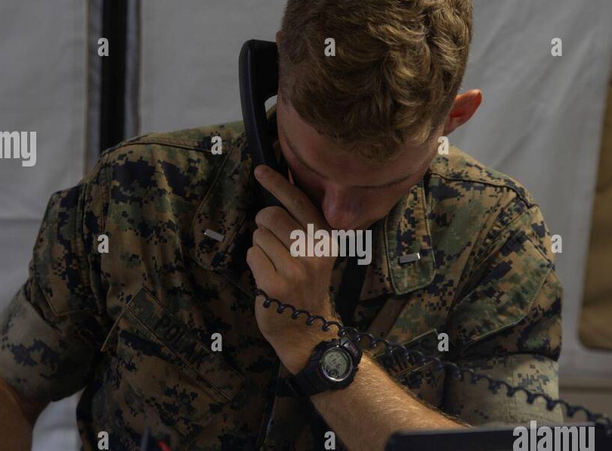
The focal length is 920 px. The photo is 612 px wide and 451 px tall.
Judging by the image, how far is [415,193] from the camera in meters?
1.48

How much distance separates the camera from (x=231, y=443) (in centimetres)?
139

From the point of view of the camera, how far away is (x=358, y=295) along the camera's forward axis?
144 centimetres

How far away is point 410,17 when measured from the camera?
45.7 inches

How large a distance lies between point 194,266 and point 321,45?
443mm

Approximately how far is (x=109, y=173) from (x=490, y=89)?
1.16m

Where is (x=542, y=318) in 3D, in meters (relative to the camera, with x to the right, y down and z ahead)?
(0.36, 0.14, 1.39)

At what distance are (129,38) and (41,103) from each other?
27 centimetres

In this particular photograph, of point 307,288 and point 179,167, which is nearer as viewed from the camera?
point 307,288

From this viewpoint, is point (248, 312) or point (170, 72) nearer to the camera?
point (248, 312)

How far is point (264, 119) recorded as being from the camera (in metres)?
1.37

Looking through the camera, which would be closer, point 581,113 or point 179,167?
point 179,167

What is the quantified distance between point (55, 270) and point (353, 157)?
510mm

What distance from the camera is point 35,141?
7.57ft

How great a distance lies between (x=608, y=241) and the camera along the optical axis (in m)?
2.30

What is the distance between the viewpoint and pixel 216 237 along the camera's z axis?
55.5 inches

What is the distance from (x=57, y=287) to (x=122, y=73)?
104 centimetres

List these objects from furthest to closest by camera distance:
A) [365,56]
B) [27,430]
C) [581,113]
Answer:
[581,113], [27,430], [365,56]

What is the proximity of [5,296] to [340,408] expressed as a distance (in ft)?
4.69

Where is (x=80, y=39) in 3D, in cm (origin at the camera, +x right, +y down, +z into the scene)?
(-55, -45, 228)

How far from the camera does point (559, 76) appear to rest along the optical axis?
226cm

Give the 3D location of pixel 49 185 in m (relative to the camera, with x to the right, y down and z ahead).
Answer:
(-0.64, -0.10, 2.34)

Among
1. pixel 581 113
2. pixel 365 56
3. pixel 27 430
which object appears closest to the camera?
pixel 365 56
